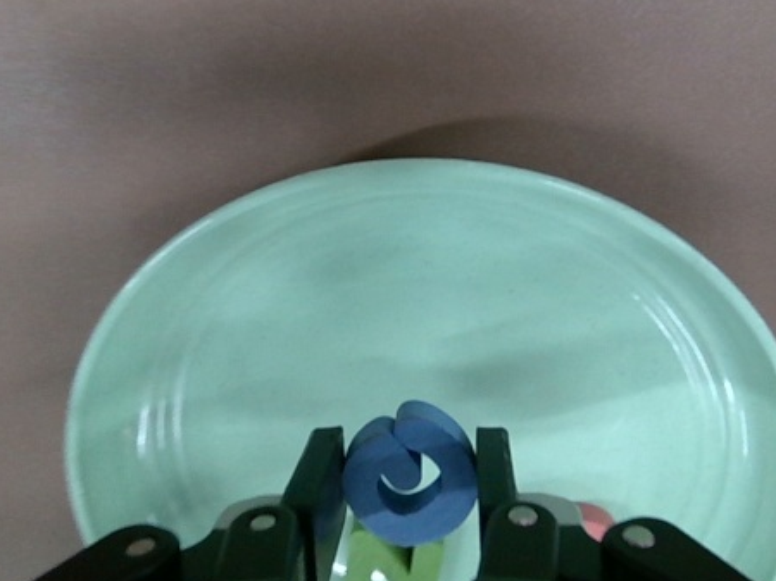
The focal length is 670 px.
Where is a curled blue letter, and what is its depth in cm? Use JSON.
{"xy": [407, 473], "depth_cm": 14.5}
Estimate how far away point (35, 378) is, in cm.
20.1
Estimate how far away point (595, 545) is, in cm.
11.5
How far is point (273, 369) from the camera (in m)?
0.191
